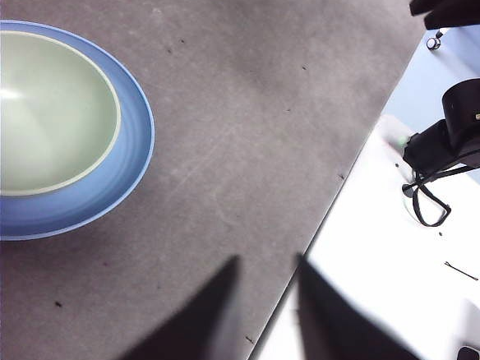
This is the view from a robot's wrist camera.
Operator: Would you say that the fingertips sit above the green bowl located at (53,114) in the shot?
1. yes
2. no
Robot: 2
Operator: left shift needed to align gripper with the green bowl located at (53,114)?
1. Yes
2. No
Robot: 1
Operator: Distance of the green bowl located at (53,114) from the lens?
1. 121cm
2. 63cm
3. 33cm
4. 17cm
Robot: 3
